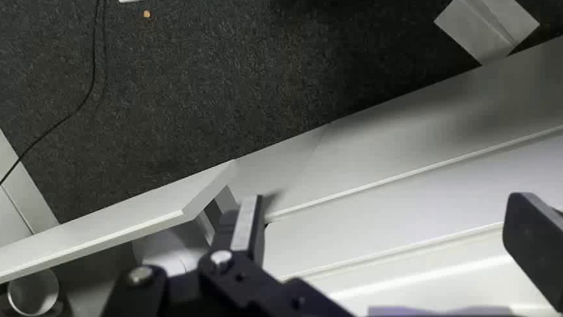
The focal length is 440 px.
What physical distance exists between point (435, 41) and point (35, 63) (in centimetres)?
130.3

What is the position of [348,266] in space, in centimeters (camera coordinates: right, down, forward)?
(6.7, 10.8, 44.2)

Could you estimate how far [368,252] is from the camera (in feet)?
1.453

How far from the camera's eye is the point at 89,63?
1479 mm

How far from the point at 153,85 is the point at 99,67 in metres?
0.200

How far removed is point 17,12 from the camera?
4.876 feet

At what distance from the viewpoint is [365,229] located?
49.5 centimetres

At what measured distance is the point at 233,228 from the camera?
136mm

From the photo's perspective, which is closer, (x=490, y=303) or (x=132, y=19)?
(x=490, y=303)

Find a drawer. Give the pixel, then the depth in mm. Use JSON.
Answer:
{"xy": [83, 247], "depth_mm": 568}

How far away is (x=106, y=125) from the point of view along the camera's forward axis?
1.549 m

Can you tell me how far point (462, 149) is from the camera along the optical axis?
0.600 metres

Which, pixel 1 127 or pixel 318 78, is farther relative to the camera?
pixel 1 127

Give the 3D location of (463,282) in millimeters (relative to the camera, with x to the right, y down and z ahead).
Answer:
(153, 104, 367)

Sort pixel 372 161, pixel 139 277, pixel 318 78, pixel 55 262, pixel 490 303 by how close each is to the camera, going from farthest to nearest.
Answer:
pixel 318 78
pixel 372 161
pixel 55 262
pixel 490 303
pixel 139 277

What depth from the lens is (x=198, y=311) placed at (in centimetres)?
11.2

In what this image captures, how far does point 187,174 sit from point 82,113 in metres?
0.424

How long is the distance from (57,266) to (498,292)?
721 mm
